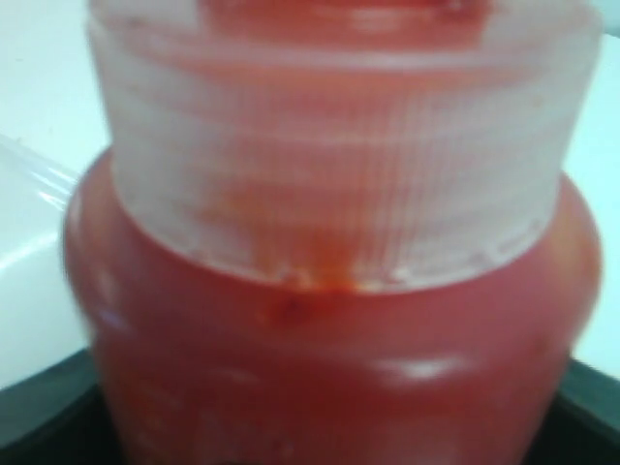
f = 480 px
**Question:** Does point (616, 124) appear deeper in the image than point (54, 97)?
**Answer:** no

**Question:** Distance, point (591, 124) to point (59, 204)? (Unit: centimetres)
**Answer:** 30.9

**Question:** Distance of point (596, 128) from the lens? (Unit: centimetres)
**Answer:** 27.4

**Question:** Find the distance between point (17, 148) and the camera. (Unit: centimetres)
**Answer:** 30.1

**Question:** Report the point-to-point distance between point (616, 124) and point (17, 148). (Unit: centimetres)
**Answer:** 35.8

